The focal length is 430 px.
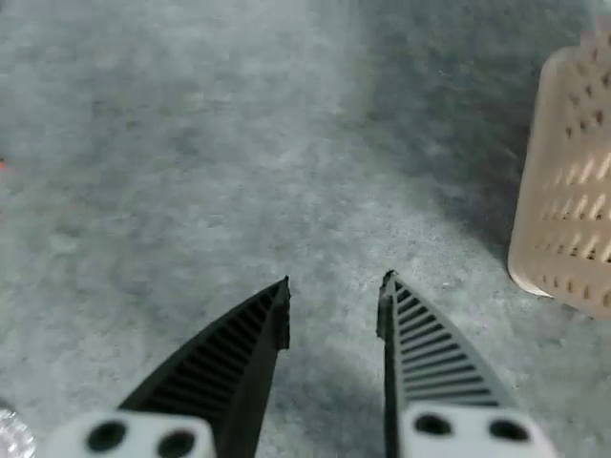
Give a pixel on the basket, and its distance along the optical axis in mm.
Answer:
(569, 191), 193 mm

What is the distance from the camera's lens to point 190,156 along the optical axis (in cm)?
28.3

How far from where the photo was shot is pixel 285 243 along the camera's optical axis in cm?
27.2

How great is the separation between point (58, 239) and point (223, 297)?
0.126 m

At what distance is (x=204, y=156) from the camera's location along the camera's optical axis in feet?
0.923

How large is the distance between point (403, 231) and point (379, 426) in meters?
0.120

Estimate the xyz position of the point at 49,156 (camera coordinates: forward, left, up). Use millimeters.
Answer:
(301, 179, 50)

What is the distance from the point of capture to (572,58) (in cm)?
21.3

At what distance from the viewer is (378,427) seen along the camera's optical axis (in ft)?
0.871

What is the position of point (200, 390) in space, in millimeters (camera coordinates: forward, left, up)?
(90, 22, -34)

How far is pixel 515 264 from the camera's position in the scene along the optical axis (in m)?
0.245

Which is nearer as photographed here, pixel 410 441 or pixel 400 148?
pixel 410 441

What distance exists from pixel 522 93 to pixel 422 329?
0.202m

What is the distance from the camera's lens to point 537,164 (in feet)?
0.775

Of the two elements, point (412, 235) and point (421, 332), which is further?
point (412, 235)

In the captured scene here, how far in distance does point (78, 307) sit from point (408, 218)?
0.758ft

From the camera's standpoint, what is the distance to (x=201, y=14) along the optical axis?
0.919 feet

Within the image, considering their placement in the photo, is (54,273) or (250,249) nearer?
(250,249)
